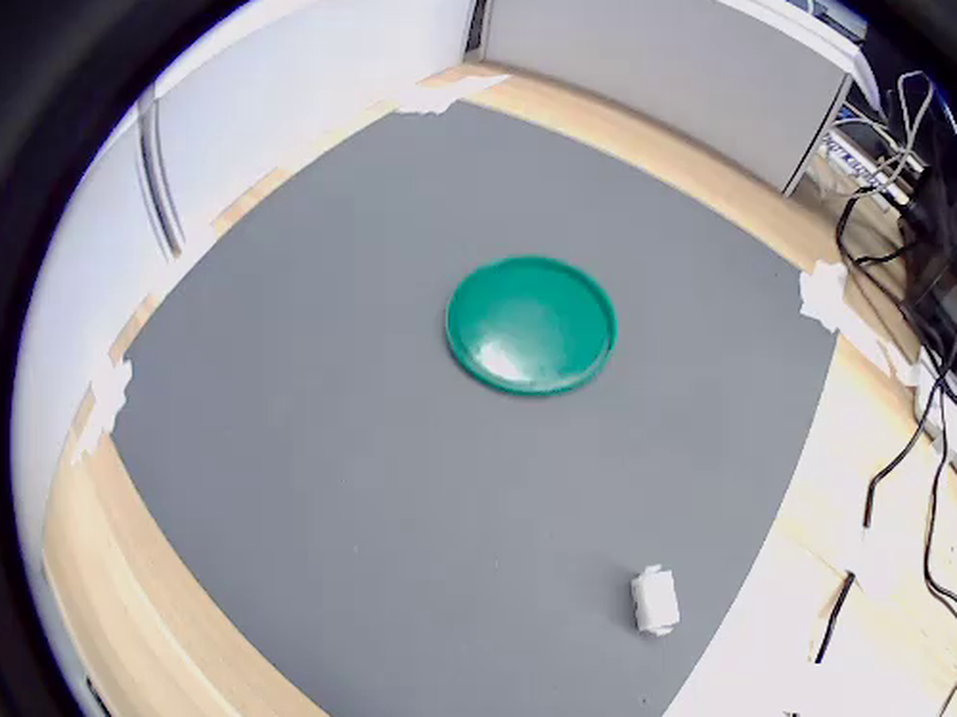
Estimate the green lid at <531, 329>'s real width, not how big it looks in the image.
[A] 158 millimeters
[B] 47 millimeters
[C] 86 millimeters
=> C
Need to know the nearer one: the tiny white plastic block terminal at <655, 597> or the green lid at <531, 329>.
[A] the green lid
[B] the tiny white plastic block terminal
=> B
